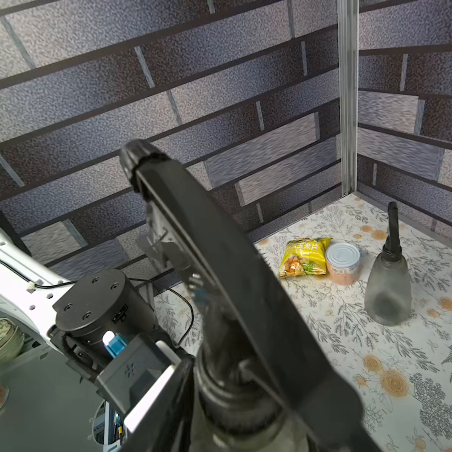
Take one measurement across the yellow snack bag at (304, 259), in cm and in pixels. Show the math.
True span ≈ 8.9 cm
Endpoints: (303, 238), (306, 274)
Span in pixels = √((306 - 303)² + (274 - 238)²) = 36 px
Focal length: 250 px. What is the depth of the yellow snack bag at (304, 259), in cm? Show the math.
Depth = focal length · true span / span in pixels = 250 · 8.9 / 36 = 61.8 cm
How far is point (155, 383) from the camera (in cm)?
12.7
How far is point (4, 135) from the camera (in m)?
0.48
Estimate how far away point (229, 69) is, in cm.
58.8
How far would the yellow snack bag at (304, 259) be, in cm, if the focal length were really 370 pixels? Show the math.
Depth = focal length · true span / span in pixels = 370 · 8.9 / 36 = 91.5 cm
